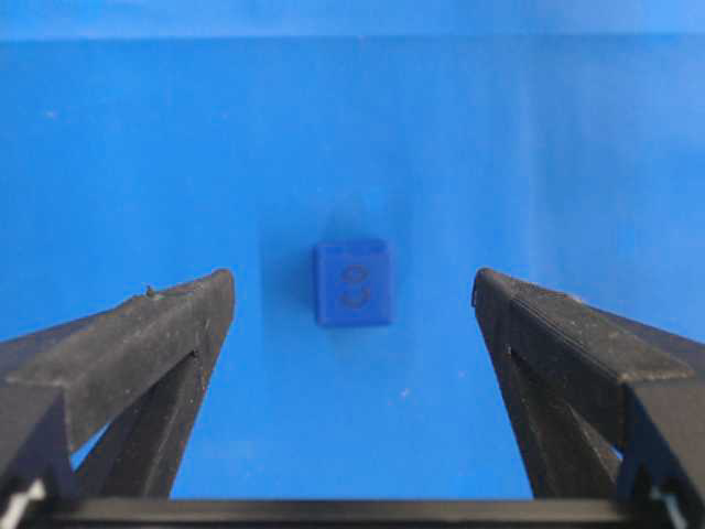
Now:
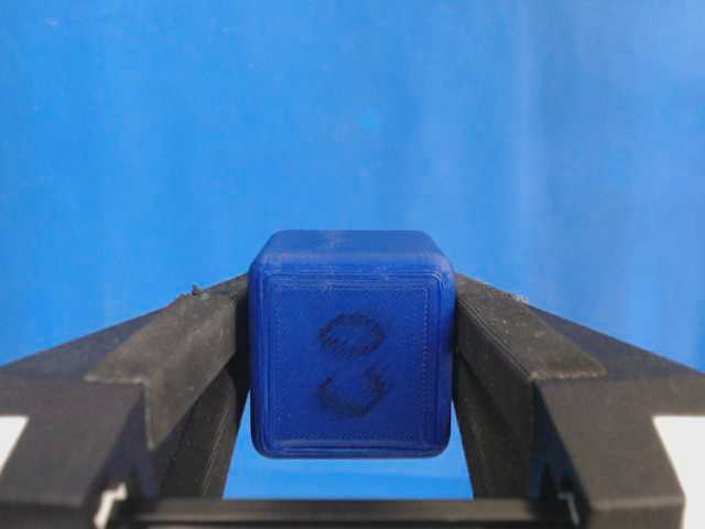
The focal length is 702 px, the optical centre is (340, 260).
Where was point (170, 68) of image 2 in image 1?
[169, 154]
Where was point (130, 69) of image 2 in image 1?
[129, 157]
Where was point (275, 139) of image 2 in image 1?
[278, 221]
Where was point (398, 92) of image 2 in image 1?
[401, 170]
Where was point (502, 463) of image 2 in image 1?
on the gripper
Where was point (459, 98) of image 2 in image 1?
[464, 174]
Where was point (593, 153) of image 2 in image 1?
[603, 225]
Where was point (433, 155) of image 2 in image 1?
[439, 232]
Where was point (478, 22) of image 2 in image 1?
[479, 98]
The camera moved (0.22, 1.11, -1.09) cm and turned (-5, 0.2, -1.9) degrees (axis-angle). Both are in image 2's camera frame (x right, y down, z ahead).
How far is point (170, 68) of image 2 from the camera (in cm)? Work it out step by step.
In image 1: (169, 154)
Lens distortion: small
Corrected for the turn = (169, 154) rotated by (5, -0.2, 1.9) degrees = (168, 84)
Parallax in y = 84 − 68 = 16 px
Pixels from centre = 84 − 260 = -176 px
Depth = (focal length × move down − pixels from centre × move ahead) / parallax = (702 × 1.11 − (-176) × (-1.09)) / 16 = (779.22 − 191.84) / 16 = 587.38 / 16 = 36.7 cm
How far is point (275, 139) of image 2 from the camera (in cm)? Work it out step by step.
In image 1: (278, 221)
Lens distortion: small
Corrected for the turn = (278, 221) rotated by (5, -0.2, 1.9) degrees = (277, 157)
Parallax in y = 157 − 139 = 18 px
Pixels from centre = 157 − 260 = -103 px
Depth = (focal length × move down − pixels from centre × move ahead) / parallax = (702 × 1.11 − (-103) × (-1.09)) / 18 = (779.22 − 112.27) / 18 = 666.95 / 18 = 37.1 cm
